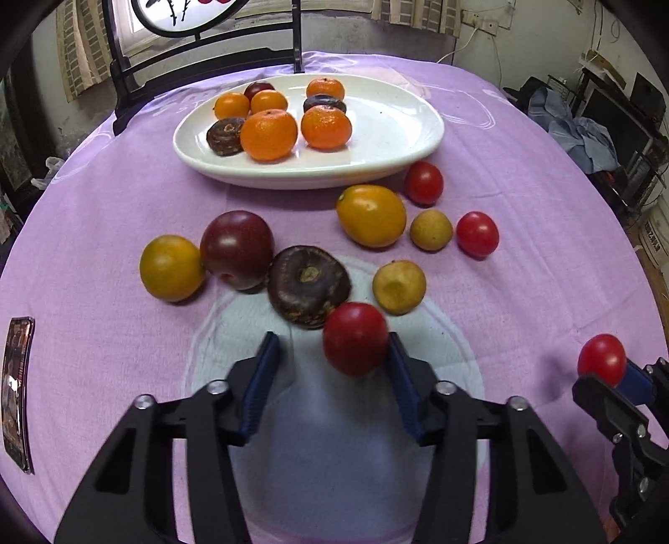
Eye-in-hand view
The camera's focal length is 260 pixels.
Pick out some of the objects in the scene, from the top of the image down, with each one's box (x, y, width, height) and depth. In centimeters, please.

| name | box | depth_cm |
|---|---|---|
| white oval plate | [173, 74, 271, 116] | 22.9 |
| dark brown water chestnut | [303, 94, 44, 19] | 21.4 |
| orange tangerine | [240, 109, 58, 52] | 16.8 |
| dark brown water chestnut | [206, 117, 39, 40] | 18.3 |
| dark brown water chestnut | [267, 246, 84, 82] | 12.2 |

